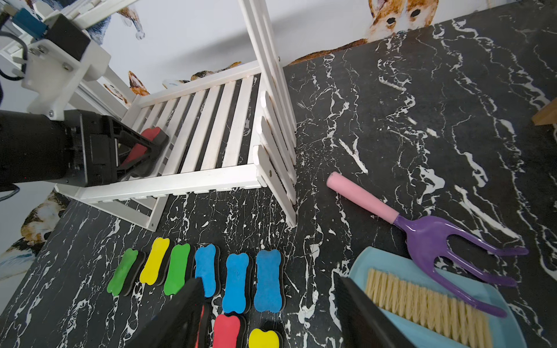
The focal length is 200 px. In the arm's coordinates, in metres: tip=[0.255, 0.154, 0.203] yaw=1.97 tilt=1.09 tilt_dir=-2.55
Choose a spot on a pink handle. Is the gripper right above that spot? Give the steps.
Pink handle: at (363, 198)
Going straight down, the gripper lands at: (325, 307)
Offset right in the picture ~ 0.072 m
Offset up in the picture ~ 0.120 m
Picture right, in the arm's axes = (cos(yaw), sin(yaw)) = (cos(1.97), sin(1.97)) = (-0.389, 0.921)
Picture up, in the arm's axes = (-sin(yaw), cos(yaw)) = (-0.921, -0.389)
Move = offset right * picture right + offset up * picture up = 0.072 * (-0.389, 0.921) + 0.120 * (-0.921, -0.389) = (-0.139, 0.020) m
New position = tip + move = (0.255, 0.154) + (-0.139, 0.020) = (0.116, 0.174) m
Distance to move = sqrt((-0.139)**2 + 0.020**2) = 0.140 m
Lined up (within 0.02 m)? 0.140 >= 0.02, so no
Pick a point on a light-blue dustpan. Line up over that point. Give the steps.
Light-blue dustpan: at (361, 265)
Going straight down, the gripper lands at: (325, 307)
Offset right in the picture ~ 0.052 m
Offset up in the picture ~ 0.042 m
Picture right, in the arm's axes = (cos(yaw), sin(yaw)) = (cos(1.97), sin(1.97)) = (-0.389, 0.921)
Picture up, in the arm's axes = (-sin(yaw), cos(yaw)) = (-0.921, -0.389)
Move = offset right * picture right + offset up * picture up = 0.052 * (-0.389, 0.921) + 0.042 * (-0.921, -0.389) = (-0.059, 0.032) m
New position = tip + move = (0.255, 0.154) + (-0.059, 0.032) = (0.196, 0.186) m
Distance to move = sqrt((-0.059)**2 + 0.032**2) = 0.067 m
Lined up before moving (within 0.02 m)? 0.067 >= 0.02, so no
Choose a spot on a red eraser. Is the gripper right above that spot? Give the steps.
Red eraser: at (153, 132)
Going straight down, the gripper lands at: (325, 307)
Offset right in the picture ~ -0.210 m
Offset up in the picture ~ 0.206 m
Picture right, in the arm's axes = (cos(yaw), sin(yaw)) = (cos(1.97), sin(1.97)) = (-0.389, 0.921)
Picture up, in the arm's axes = (-sin(yaw), cos(yaw)) = (-0.921, -0.389)
Move = offset right * picture right + offset up * picture up = -0.210 * (-0.389, 0.921) + 0.206 * (-0.921, -0.389) = (-0.108, -0.274) m
New position = tip + move = (0.255, 0.154) + (-0.108, -0.274) = (0.147, -0.120) m
Distance to move = sqrt((-0.108)**2 + (-0.274)**2) = 0.295 m
Lined up (within 0.02 m)? 0.295 >= 0.02, so no
